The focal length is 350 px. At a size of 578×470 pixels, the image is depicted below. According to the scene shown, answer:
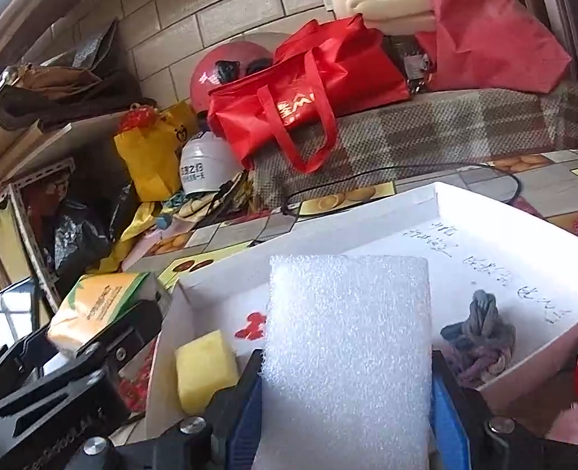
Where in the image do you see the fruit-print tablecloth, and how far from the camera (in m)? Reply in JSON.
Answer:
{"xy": [539, 163], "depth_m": 0.427}

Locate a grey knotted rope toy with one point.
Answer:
(480, 340)

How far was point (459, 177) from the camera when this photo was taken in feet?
1.586

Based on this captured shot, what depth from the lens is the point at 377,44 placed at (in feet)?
2.081

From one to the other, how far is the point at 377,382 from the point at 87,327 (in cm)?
14.1

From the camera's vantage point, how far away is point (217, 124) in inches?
29.79

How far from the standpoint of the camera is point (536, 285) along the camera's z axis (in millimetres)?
213

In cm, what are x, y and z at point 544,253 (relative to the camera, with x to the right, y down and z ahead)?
(19.3, 1.1, 21.6)

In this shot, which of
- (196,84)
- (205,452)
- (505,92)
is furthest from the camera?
(196,84)

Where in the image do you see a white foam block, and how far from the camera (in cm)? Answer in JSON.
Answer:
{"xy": [349, 382], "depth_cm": 9.9}

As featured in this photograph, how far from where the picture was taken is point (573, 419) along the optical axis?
3.43 inches

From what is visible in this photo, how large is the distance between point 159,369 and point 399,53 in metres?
0.811

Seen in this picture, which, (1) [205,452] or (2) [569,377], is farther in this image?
(2) [569,377]

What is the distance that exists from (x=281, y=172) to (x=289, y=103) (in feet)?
0.498

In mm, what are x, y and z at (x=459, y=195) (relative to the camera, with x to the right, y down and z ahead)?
(170, -43, 324)

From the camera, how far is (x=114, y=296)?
0.161m

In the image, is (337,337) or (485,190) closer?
(337,337)

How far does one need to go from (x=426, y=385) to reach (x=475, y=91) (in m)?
0.633

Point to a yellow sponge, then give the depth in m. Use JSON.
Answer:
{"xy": [204, 377], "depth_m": 0.208}

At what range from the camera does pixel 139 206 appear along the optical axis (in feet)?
3.184

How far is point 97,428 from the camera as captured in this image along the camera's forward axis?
0.094m
